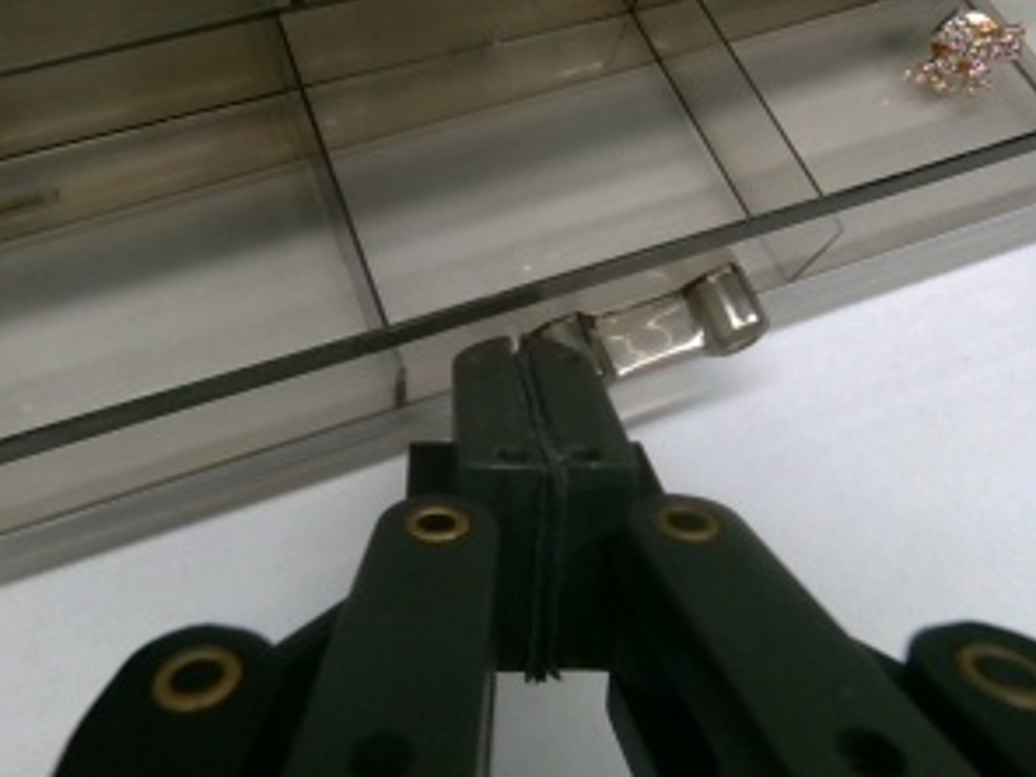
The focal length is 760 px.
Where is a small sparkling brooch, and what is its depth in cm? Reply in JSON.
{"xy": [967, 50], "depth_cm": 15.3}
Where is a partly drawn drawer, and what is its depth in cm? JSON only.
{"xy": [397, 201], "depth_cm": 13.8}
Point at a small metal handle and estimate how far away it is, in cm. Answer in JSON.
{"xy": [666, 323], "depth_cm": 10.0}
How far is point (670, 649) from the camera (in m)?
0.060
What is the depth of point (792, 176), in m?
0.145
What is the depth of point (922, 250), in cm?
14.1
